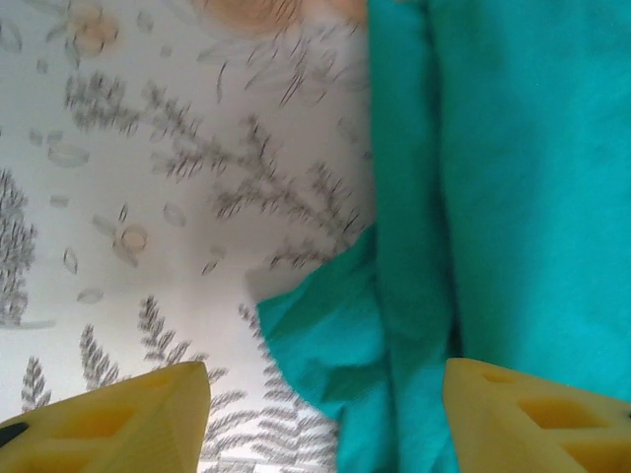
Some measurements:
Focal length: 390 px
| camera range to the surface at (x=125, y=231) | 11.9 centimetres |
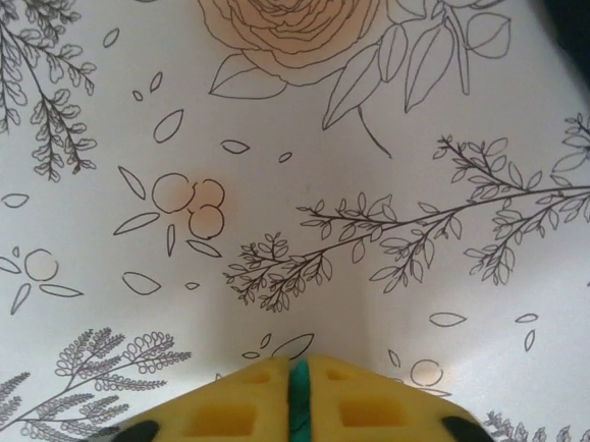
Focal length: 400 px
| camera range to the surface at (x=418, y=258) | 8.8 centimetres |
